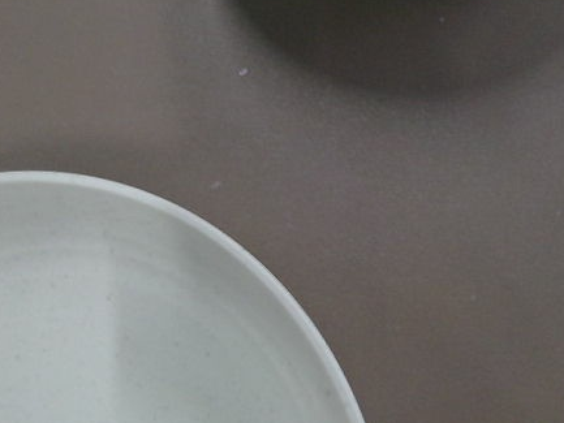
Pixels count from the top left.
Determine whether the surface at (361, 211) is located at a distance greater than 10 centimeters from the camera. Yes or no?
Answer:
Yes
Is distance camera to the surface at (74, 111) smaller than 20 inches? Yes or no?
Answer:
Yes
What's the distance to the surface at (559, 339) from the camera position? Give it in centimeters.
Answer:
17.0 centimeters
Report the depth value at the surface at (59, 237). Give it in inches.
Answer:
7.1 inches
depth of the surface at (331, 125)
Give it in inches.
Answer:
7.3 inches
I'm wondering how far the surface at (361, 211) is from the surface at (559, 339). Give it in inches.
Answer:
2.7 inches
